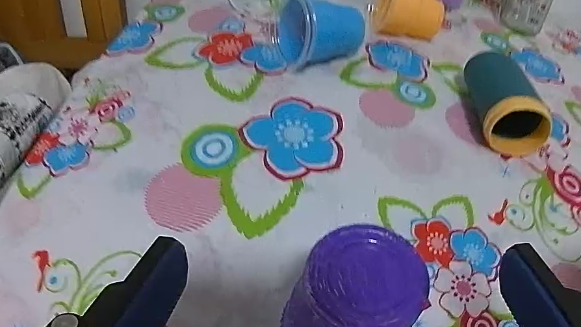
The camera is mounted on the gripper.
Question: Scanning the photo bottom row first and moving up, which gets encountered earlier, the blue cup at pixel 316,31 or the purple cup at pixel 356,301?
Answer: the purple cup

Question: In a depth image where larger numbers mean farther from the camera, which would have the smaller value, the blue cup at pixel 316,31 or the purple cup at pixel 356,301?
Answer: the purple cup

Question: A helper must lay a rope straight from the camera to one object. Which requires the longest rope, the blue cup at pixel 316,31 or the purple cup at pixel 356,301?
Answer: the blue cup

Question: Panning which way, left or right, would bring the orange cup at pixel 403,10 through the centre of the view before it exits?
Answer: right

